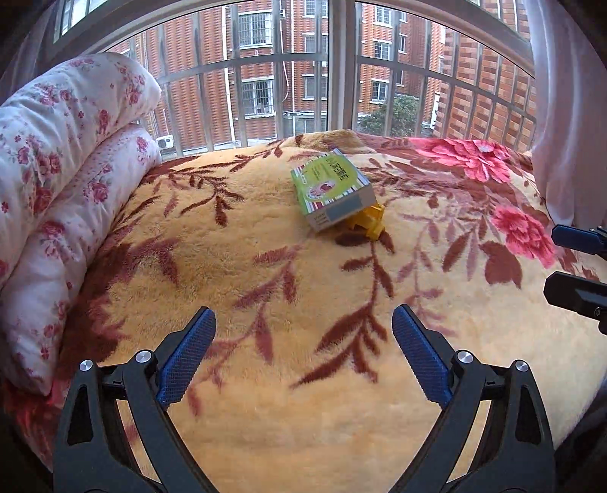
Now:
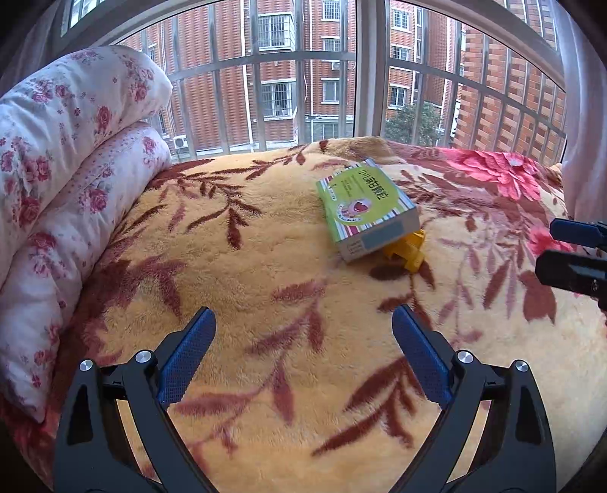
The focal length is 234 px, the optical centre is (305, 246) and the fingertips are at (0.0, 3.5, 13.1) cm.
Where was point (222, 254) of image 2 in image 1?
[211, 231]
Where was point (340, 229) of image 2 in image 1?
[308, 205]
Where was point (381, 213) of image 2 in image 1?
[342, 190]
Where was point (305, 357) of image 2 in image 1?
[281, 307]
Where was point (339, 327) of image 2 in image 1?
[309, 283]
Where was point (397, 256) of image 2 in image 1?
[359, 227]
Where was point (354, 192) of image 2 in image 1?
[322, 176]
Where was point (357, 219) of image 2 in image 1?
[322, 196]
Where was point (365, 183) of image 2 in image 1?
[331, 169]
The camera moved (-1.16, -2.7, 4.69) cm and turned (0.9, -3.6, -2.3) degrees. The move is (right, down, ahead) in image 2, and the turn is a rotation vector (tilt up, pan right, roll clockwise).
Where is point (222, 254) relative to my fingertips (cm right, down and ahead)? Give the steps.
In image 1: (211, 231)
Lens distortion: too large to triangulate
Depth by eye: about 23.3 cm
Right of the camera: about -8.7 cm
Down from the camera: about 0.8 cm
From the fingertips = (right, down, depth) - fingertips = (-8.7, 0.8, 23.3) - (0.0, 3.5, 13.1) = (-8.7, -2.7, 10.2) cm
Would closing now pinch that exact spot? no
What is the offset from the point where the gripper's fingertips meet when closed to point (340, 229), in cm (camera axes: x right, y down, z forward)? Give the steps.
In image 1: (308, 205)
Lens distortion: small
With the camera's turn undone = (308, 205) rotated by (-0.9, 3.6, 2.3) degrees = (324, 209)
Parallax in y = 209 - 229 = -20 px
Pixels from centre = 209 - 246 = -37 px
Depth = (focal length * move down - pixels from centre * move ahead) / parallax = (234 * (-2.7) - (-37) * 4.69) / (-20) = (-631.8 - (-173.53)) / (-20) = -458.27 / (-20) = 22.9 cm
Right of the camera = (x - centre x) * depth / focal length = (340 - 305) * 22.9 / 234 = 3.4 cm
Down from the camera = (y - centre y) * depth / focal length = (229 - 246) * 22.9 / 234 = -1.7 cm
From the fingertips = (right, down, depth) - fingertips = (3.4, -1.7, 22.9) - (0.0, 3.5, 13.1) = (3.4, -5.2, 9.8) cm
Would closing now pinch that exact spot? no
